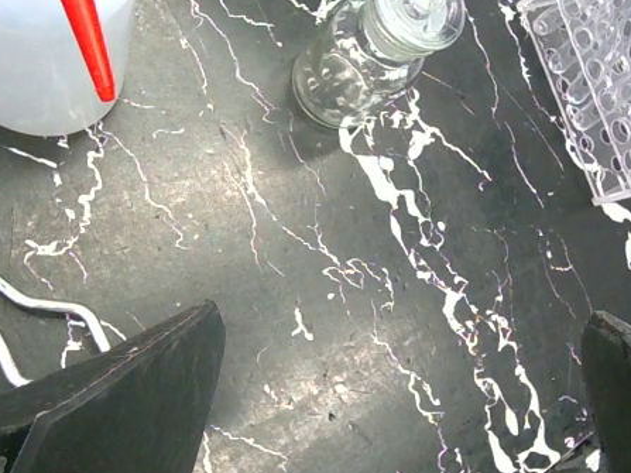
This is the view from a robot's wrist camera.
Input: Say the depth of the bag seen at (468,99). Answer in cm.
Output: I can't spot any bag.
Input: Find the table and give the pixel.
Output: (384,259)
